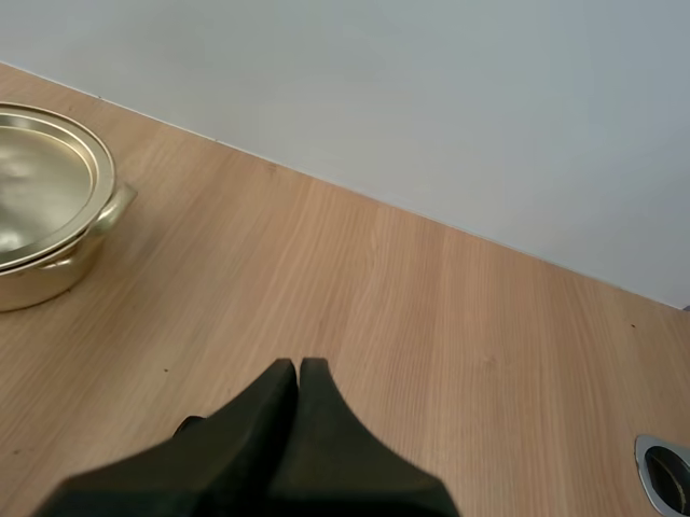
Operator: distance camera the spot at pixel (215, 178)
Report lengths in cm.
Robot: 44.3 centimeters.
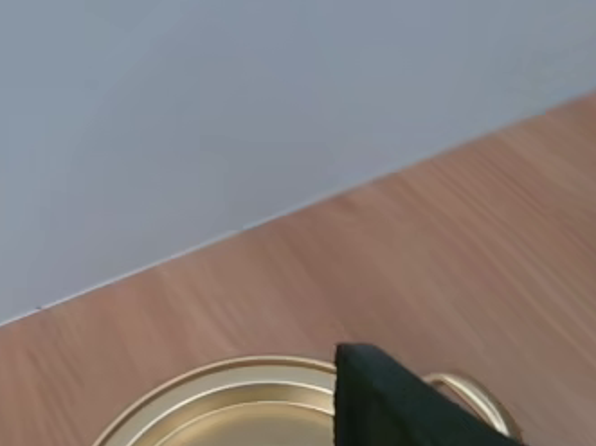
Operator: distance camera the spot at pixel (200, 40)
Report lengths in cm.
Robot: 35.4 centimeters.
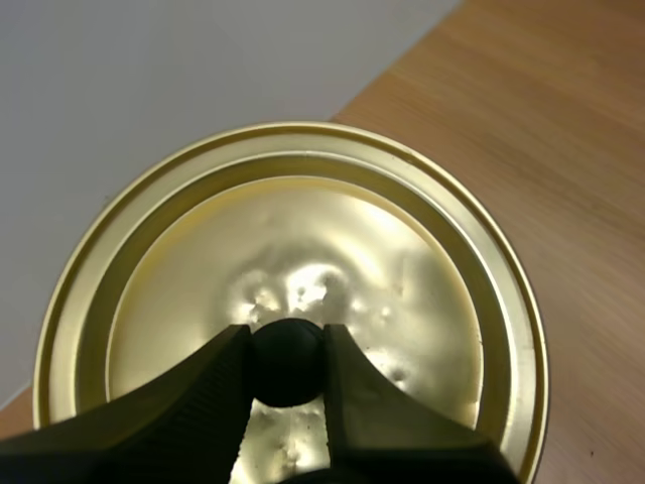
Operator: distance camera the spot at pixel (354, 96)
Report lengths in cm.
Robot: 41.1 centimeters.
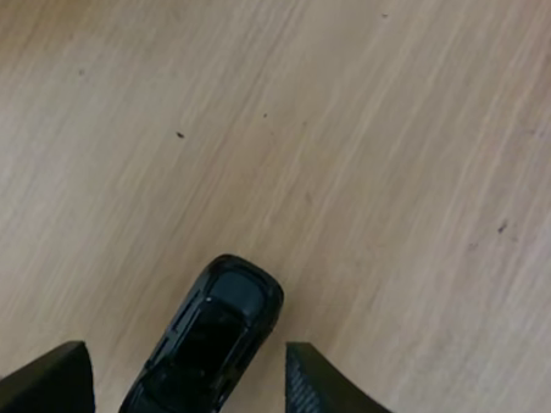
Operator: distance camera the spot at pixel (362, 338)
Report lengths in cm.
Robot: 16.0 centimeters.
